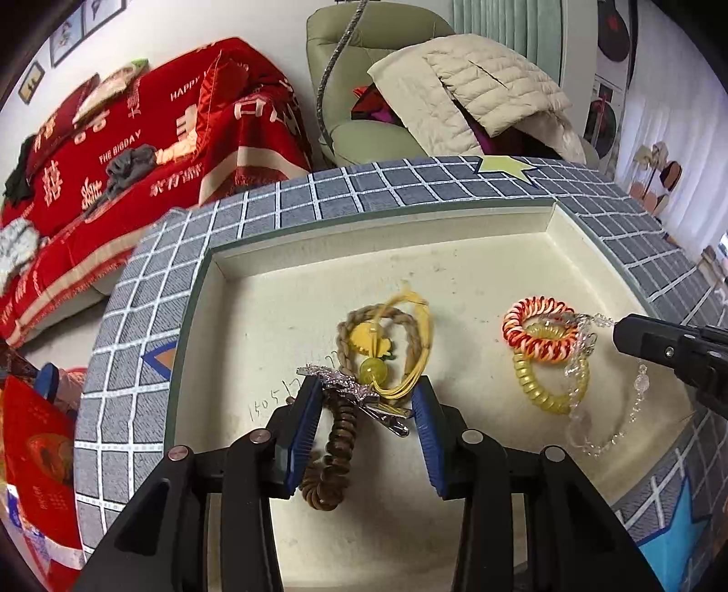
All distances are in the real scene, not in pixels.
**Question:** How far is the point at (192, 260) located from the point at (177, 397)?
**Answer:** 16.3 centimeters

**Question:** Depth to the point at (192, 260), please.
**Answer:** 22.7 centimeters

**Question:** Which is nearer in depth, the point at (280, 134) or the point at (553, 175)?
**Answer:** The point at (553, 175)

**Question:** Given the point at (533, 155) and the point at (177, 397), return the one farther from the camera.
**Answer:** The point at (533, 155)

**Question:** How far is the point at (553, 175) to the point at (280, 134)?
**Answer:** 66.2 centimeters

**Question:** depth from camera for the point at (329, 472)
**Answer:** 10.3 centimeters

